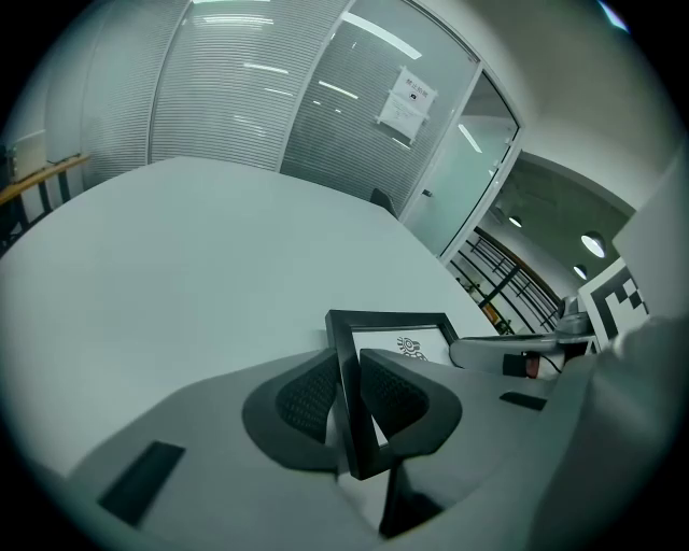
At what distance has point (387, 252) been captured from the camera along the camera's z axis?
0.36 meters

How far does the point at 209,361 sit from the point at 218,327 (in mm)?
30

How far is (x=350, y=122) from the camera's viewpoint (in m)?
0.87

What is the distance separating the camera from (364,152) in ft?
3.39

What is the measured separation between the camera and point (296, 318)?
15.2cm

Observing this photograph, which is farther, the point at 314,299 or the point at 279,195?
the point at 279,195

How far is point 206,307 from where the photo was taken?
11.8cm

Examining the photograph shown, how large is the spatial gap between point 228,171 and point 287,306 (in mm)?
545

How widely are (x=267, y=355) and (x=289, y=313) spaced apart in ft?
0.15

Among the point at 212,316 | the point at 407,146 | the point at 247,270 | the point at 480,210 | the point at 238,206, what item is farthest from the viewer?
the point at 480,210

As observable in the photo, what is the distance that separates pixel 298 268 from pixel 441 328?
19.4 cm

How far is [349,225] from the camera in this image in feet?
1.31

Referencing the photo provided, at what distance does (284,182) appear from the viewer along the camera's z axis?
50.5 cm

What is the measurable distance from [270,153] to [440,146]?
1354 mm

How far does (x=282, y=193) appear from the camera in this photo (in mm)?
408

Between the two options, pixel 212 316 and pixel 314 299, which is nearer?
pixel 212 316

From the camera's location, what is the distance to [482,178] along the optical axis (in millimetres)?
1474

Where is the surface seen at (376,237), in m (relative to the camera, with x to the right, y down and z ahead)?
(0.073, -0.092, 0.409)

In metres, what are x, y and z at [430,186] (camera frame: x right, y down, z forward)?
(1.283, -1.347, 2.206)

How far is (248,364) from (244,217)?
0.24 metres

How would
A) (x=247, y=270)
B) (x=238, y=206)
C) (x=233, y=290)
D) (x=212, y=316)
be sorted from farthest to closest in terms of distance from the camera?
1. (x=238, y=206)
2. (x=247, y=270)
3. (x=233, y=290)
4. (x=212, y=316)

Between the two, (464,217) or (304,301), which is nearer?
(304,301)

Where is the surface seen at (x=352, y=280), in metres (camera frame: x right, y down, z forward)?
(0.007, 0.011, 0.233)
